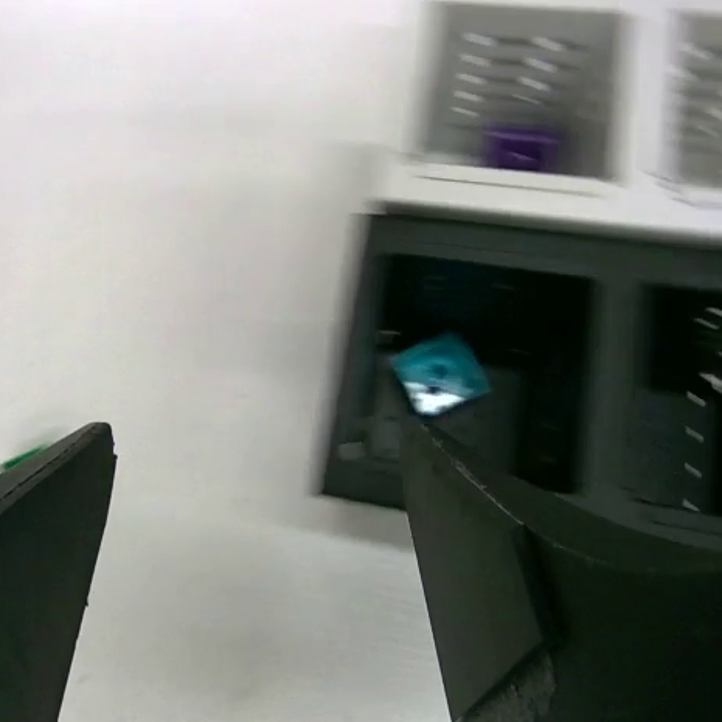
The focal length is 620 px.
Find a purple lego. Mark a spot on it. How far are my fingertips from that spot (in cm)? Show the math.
Where the fingertips would meet: pixel (256, 433), depth ≈ 14.9 cm
Purple lego: pixel (517, 148), depth ≈ 29.5 cm
Forward = object depth - fingertip depth = 29.5 - 14.9 = 14.6 cm
Right of the fingertips ≈ 12.1 cm
Down from the fingertips ≈ -11.8 cm
Straight-line distance = √(forward² + right² + down²) = √(14.6² + 12.1² + (-11.8)²) = 22.3 cm
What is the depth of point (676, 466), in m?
0.29
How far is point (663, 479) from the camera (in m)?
0.29
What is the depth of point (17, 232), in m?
0.41
